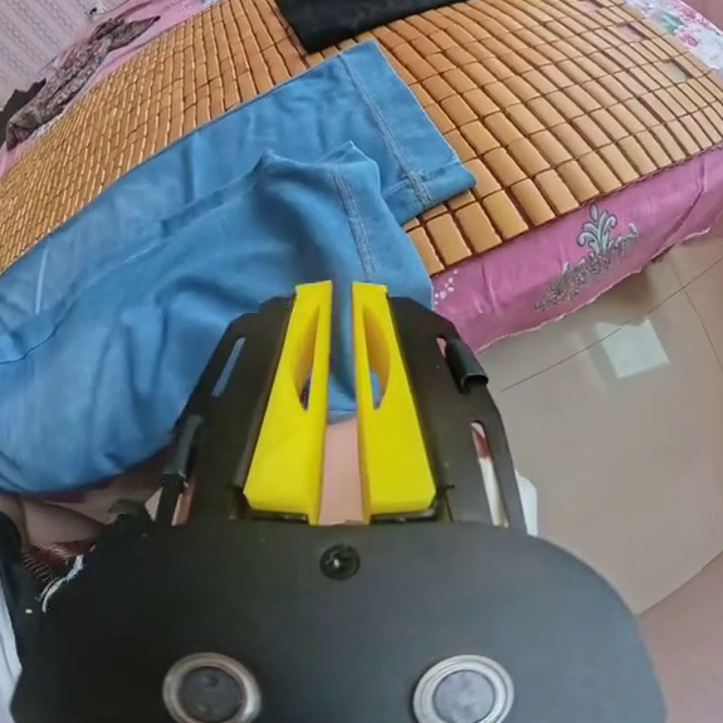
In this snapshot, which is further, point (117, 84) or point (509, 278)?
point (117, 84)

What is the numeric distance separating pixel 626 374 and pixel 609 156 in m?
0.57

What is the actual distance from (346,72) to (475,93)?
0.14 metres

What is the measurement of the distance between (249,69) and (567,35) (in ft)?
1.36

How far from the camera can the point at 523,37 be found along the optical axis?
25.5 centimetres

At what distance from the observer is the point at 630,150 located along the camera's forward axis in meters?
0.21

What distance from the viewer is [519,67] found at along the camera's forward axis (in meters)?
0.25

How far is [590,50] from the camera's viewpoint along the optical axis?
231mm

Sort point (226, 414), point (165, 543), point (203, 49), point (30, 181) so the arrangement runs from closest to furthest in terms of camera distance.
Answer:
1. point (165, 543)
2. point (226, 414)
3. point (203, 49)
4. point (30, 181)

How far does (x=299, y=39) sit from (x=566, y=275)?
44.7 centimetres

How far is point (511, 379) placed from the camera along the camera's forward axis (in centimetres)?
68.6

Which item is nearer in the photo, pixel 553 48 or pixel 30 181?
pixel 553 48

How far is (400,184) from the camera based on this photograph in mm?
251

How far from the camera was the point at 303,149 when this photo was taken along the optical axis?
0.926 ft

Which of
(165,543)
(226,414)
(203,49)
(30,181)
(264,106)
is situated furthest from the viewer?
(30,181)

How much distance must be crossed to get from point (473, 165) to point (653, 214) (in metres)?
0.18

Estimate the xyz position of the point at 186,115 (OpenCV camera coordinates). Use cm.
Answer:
(-24.2, -32.7, 36.5)

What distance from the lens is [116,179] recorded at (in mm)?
380

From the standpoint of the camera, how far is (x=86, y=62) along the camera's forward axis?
0.56m

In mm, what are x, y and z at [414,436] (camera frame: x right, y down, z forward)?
(11, 16, 73)

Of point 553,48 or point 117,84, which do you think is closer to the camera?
point 553,48

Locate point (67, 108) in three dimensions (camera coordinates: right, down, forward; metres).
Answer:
(-0.780, -0.614, 0.554)

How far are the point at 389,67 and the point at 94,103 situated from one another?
27.62 inches
